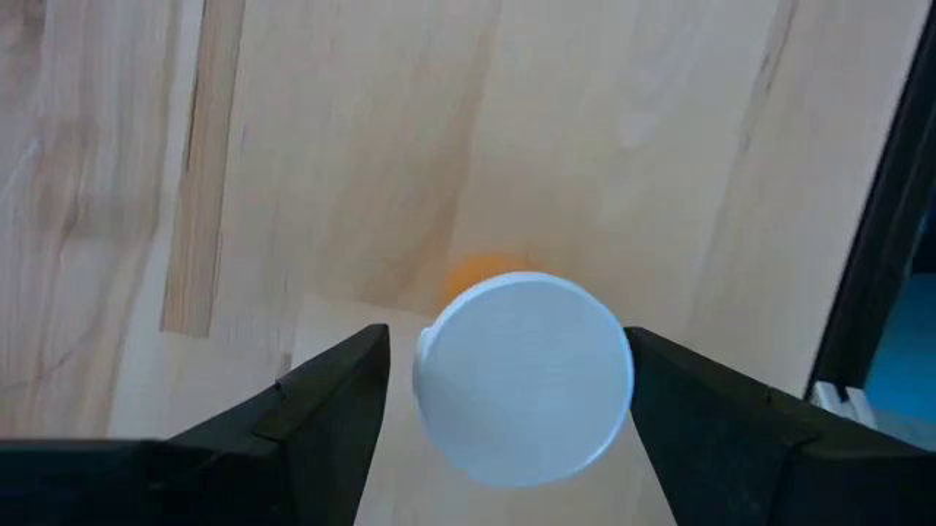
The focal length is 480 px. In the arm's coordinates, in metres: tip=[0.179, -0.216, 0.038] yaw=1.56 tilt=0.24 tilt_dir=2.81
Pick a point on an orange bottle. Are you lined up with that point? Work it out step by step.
Orange bottle: pixel (521, 371)
Where the gripper would land: (515, 349)
Gap right in the picture ≈ 0.000 m
Gap up in the picture ≈ -0.002 m
Picture right, in the arm's axes = (cos(yaw), sin(yaw)) = (cos(1.56), sin(1.56)) = (0.011, 1.000)
Picture up, in the arm's axes = (-sin(yaw), cos(yaw)) = (-1.000, 0.011)
Move = gap right × picture right + gap up × picture up = 0.000 × (0.011, 1.000) + (-0.002) × (-1.000, 0.011) = (0.002, 0.000) m
New position = tip + move = (0.179, -0.216) + (0.002, 0.000) = (0.181, -0.216) m
Length of the move = √(0.002² + 0.000²) = 0.002 m
Lined up (within 0.02 m)? 0.002 < 0.02, so yes
